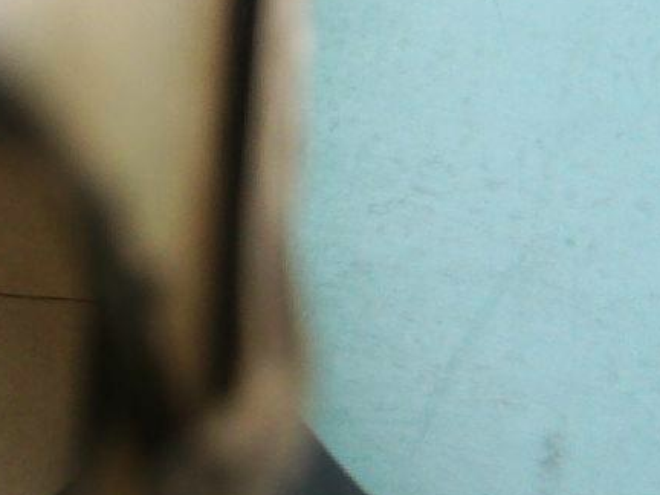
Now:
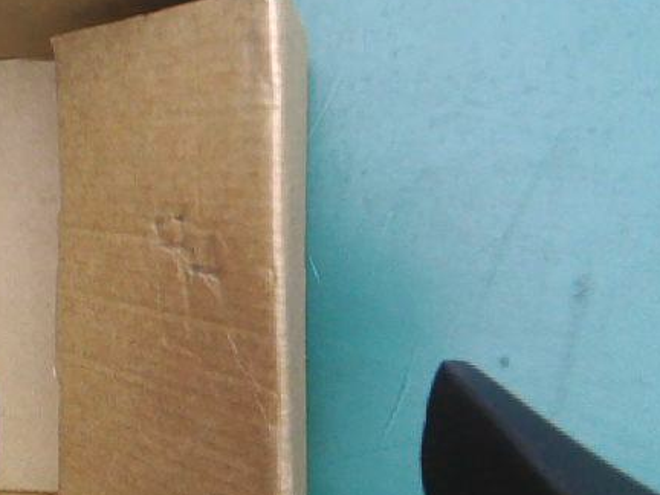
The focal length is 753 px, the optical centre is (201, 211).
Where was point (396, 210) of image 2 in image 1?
[312, 309]
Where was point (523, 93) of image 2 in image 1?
[485, 188]
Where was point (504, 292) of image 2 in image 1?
[445, 442]
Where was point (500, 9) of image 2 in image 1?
[463, 92]
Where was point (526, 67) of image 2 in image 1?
[490, 159]
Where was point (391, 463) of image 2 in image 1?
out of view
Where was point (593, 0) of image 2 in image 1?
[575, 94]
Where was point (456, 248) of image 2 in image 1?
[384, 370]
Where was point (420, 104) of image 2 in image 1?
[358, 185]
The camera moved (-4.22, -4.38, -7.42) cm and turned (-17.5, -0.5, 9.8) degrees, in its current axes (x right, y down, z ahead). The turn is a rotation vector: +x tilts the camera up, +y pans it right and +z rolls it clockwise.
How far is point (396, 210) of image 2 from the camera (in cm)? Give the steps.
Match in image 1: (312, 309)
Lens distortion: small
With the camera's turn undone = (312, 309) rotated by (17.5, 0.5, -9.8) degrees = (315, 57)
Parallax in y = 57 - 210 = -153 px
Pixels from centre = 57 - 211 = -154 px
Depth = (focal length * move down - pixels from centre * move ahead) / parallax = (753 * (-4.38) - (-154) * (-7.42)) / (-153) = (-3298.14 - 1142.68) / (-153) = -4440.82 / (-153) = 29.0 cm
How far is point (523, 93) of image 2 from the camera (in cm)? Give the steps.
Match in image 1: (485, 188)
Lens distortion: small
With the camera's turn undone = (485, 188) rotated by (17.5, 0.5, -9.8) degrees = (483, -105)
Parallax in y = -105 - 93 = -198 px
Pixels from centre = -105 - 211 = -316 px
Depth = (focal length * move down - pixels from centre * move ahead) / parallax = (753 * (-4.38) - (-316) * (-7.42)) / (-198) = (-3298.14 - 2344.72) / (-198) = -5642.86 / (-198) = 28.5 cm
